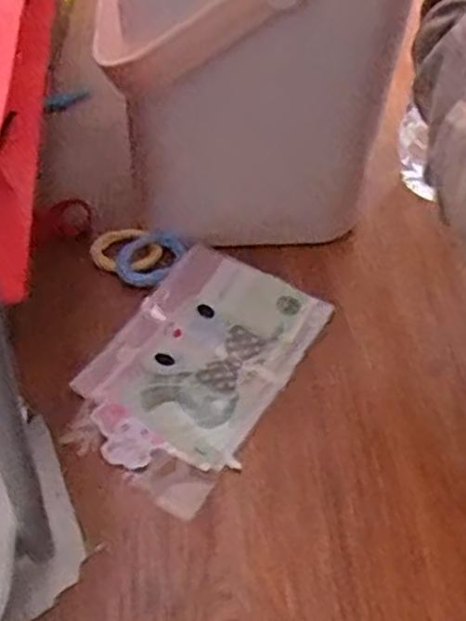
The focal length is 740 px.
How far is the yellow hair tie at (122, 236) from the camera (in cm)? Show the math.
Endpoints: (89, 253), (163, 248)
True size: about 4.7 cm
Size in the image = sqrt((163 - 89)^2 + (253 - 248)^2) = 74 px
Distance = focal length * true size / size in the image = 740 * 4.7 / 74 = 47.0 cm
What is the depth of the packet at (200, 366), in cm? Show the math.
Endpoints: (276, 276), (133, 482)
True size: about 13.8 cm
Size in the image = sqrt((276 - 133)^2 + (482 - 276)^2) = 251 px
Distance = focal length * true size / size in the image = 740 * 13.8 / 251 = 40.7 cm
